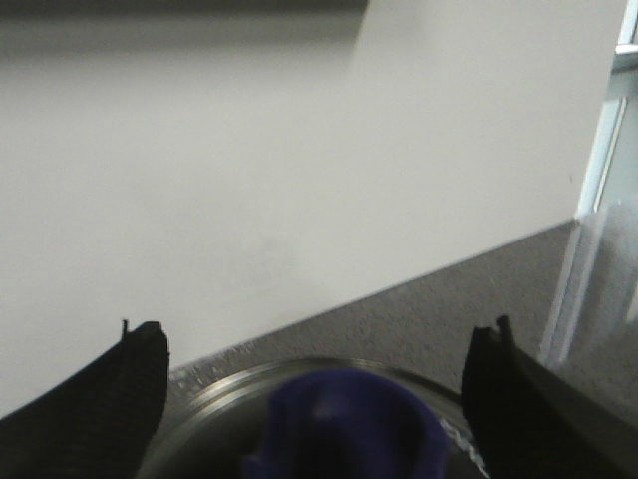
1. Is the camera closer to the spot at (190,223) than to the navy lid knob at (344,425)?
no
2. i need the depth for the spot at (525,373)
approx. 90 mm
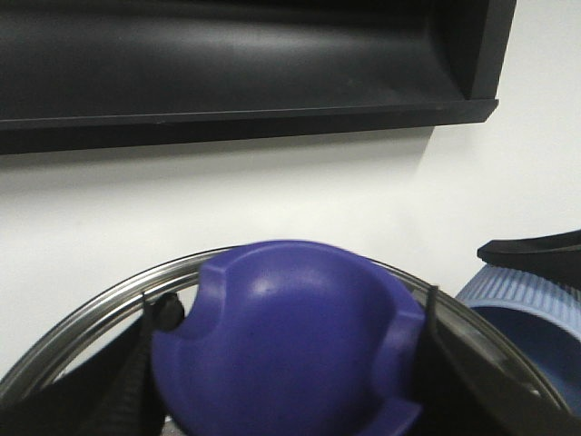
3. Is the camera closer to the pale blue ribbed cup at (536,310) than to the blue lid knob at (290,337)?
no
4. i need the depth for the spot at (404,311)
approx. 103 mm
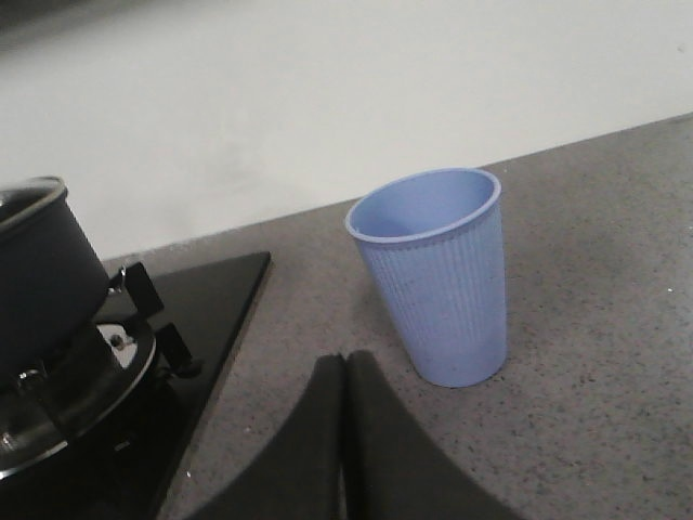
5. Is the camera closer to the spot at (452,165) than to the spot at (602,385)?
no
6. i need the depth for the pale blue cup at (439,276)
approx. 252 mm
